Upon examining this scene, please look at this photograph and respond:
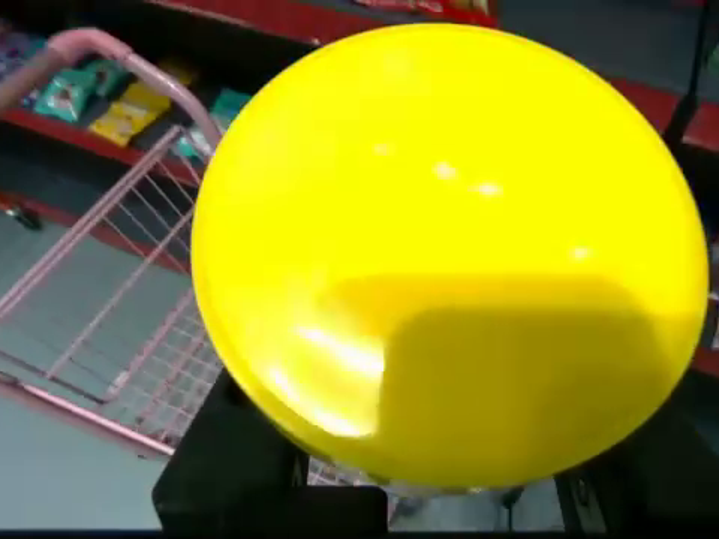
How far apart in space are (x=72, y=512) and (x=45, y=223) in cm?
88.5

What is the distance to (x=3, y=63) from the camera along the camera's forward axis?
1104 mm

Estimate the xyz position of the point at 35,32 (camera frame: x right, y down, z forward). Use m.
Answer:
(-0.741, -0.545, 1.158)

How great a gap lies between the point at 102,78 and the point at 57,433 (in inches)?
36.38

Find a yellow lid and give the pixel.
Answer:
(451, 256)

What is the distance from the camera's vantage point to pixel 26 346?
1.411 meters

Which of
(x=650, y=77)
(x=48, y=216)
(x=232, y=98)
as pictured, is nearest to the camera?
(x=650, y=77)

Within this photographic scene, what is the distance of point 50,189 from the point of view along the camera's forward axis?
59.80 inches

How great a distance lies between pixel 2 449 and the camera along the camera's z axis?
133.7cm

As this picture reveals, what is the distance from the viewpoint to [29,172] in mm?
1555

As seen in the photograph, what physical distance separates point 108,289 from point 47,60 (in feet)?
3.224

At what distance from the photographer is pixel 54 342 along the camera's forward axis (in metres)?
1.415

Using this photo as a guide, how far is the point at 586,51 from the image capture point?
466 millimetres

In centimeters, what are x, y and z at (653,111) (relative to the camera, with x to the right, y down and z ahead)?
(28.9, -15.5, 45.9)

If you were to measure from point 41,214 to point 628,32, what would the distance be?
67.08 inches

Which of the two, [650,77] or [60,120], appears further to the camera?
[60,120]

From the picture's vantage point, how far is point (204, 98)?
1049mm
